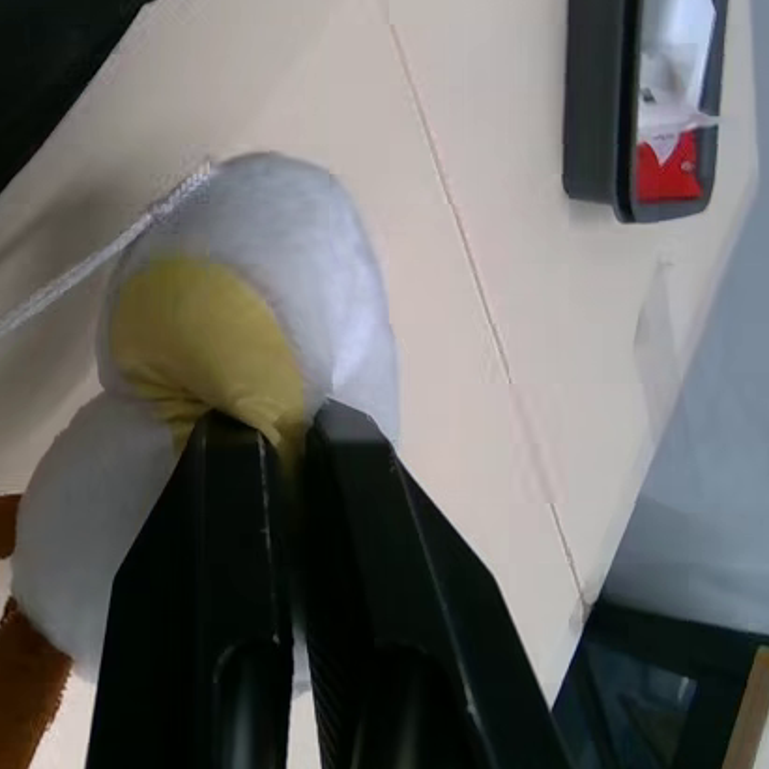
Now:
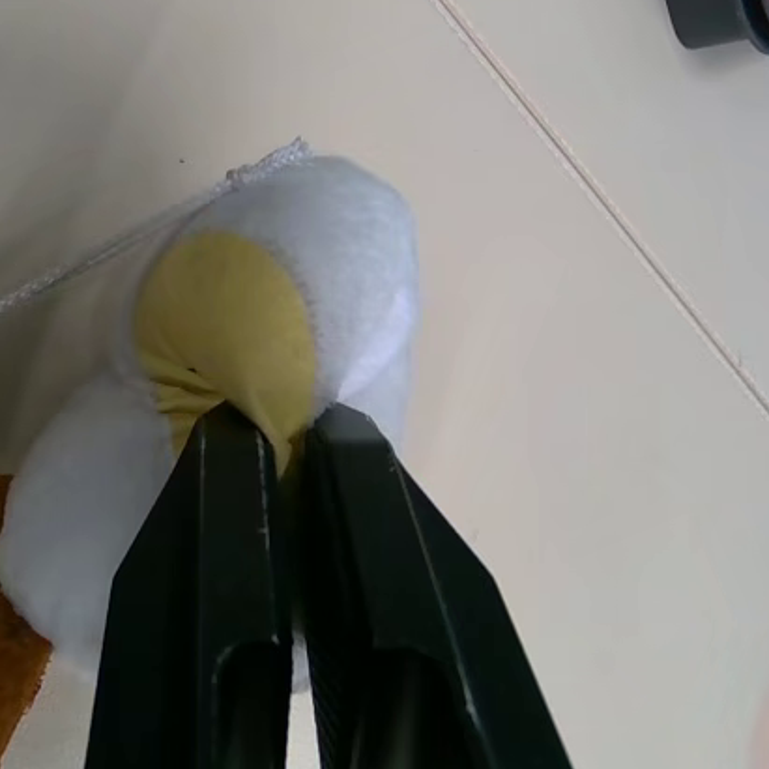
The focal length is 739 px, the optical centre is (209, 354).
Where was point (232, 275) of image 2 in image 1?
moved
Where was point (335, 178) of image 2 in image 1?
moved
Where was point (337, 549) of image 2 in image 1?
on the gripper
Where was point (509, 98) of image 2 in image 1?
[440, 196]
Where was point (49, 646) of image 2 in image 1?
on the gripper
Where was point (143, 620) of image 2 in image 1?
on the gripper
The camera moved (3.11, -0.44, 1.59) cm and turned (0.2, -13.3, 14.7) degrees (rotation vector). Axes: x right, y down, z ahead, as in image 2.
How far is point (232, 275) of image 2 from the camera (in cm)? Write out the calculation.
In image 1: it moved, so can't triangulate
Depth: about 9.1 cm
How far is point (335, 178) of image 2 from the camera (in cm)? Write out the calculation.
In image 1: it moved, so can't triangulate
Depth: about 11.0 cm
